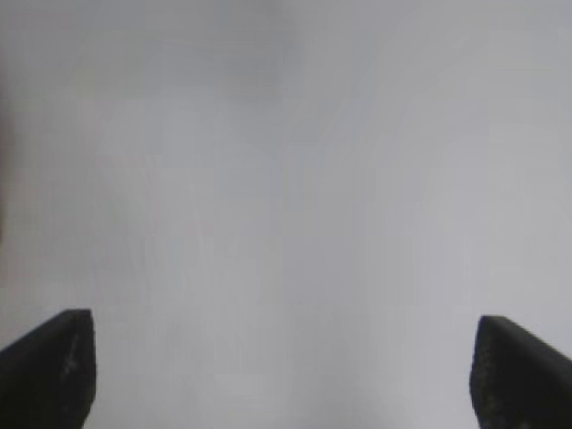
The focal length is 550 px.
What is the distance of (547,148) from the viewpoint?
0.910 ft

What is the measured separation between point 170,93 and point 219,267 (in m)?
0.095

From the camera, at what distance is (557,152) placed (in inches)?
10.93

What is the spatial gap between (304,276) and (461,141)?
4.22 inches

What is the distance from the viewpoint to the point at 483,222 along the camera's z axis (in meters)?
0.287

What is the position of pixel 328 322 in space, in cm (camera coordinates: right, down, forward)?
(2.3, 5.9, 30.3)

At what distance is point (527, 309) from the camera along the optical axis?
29.6 cm

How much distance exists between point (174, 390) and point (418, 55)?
225 millimetres

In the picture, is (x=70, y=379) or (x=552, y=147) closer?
(x=70, y=379)

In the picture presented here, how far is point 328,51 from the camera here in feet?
0.887

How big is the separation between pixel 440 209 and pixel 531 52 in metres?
0.087

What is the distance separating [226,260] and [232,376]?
0.069 meters

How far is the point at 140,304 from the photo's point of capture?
1.005 feet

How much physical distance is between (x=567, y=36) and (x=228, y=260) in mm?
202

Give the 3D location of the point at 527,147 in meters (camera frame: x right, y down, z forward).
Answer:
(0.121, -0.033, 0.278)

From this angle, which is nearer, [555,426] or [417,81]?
[555,426]

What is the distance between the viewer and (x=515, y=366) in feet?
0.340

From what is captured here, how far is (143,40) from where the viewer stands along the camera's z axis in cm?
27.3

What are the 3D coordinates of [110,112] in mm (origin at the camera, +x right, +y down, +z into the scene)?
(-90, -52, 282)

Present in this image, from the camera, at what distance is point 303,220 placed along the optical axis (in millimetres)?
291

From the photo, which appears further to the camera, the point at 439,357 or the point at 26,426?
the point at 439,357
